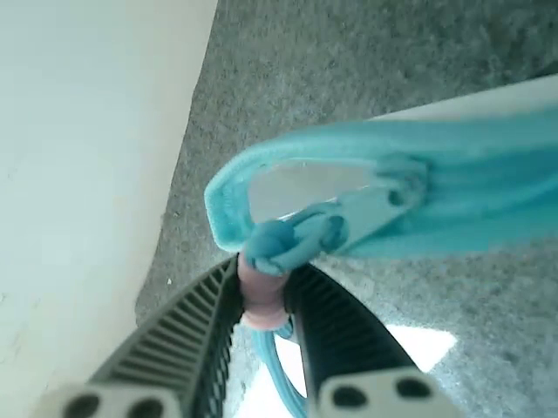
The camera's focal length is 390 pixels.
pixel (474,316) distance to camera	0.28 m
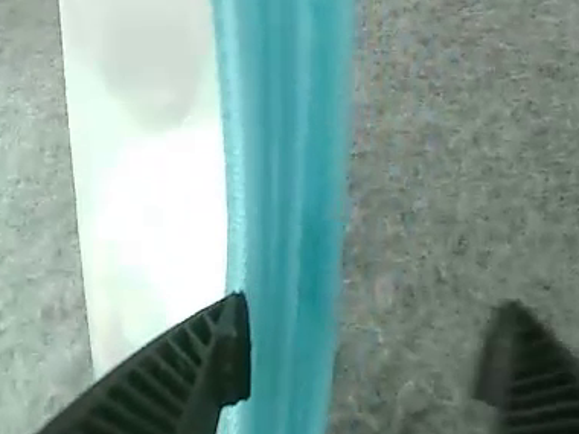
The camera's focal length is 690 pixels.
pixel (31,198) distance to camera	0.39 m
